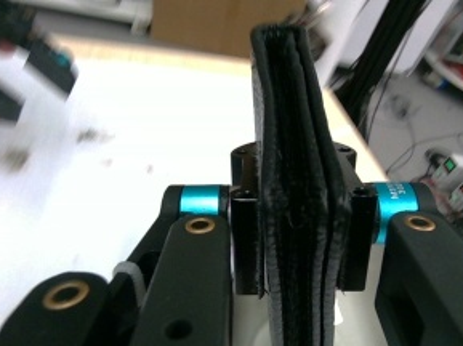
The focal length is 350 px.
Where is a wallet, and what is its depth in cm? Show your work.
Pixel: (303, 199)
Edge pixels: (258, 205), (347, 203)
Size in the image = sqrt((347 - 258)^2 + (205 - 203)^2) = 89 px
Real size ≈ 1.9 cm
Depth = focal length * real size / size in the image = 350 * 1.9 / 89 = 7.5 cm
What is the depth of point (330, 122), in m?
0.498
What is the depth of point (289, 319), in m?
0.085
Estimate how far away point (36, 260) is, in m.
0.245
